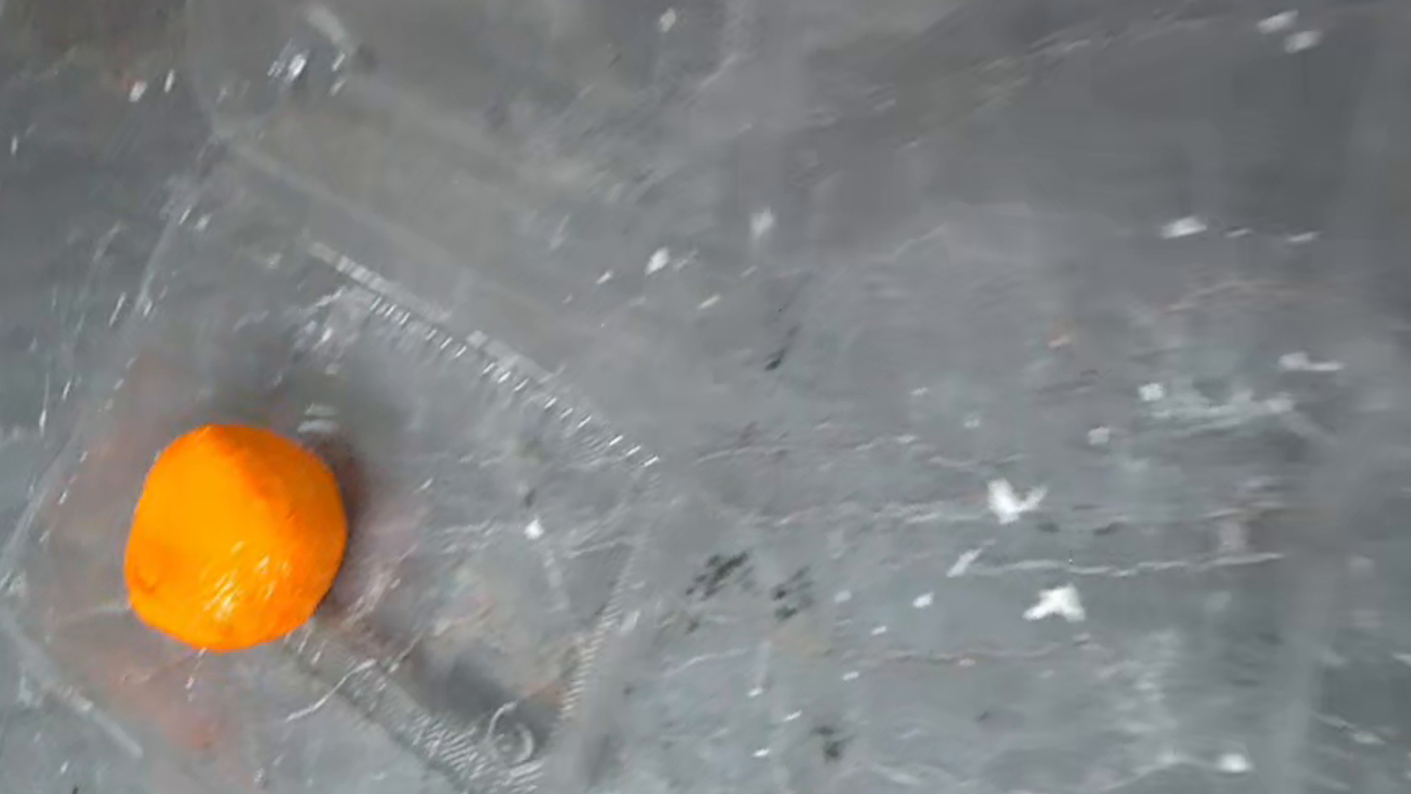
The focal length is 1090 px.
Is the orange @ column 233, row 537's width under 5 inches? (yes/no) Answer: Yes.
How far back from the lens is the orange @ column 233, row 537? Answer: About 11.3 inches.
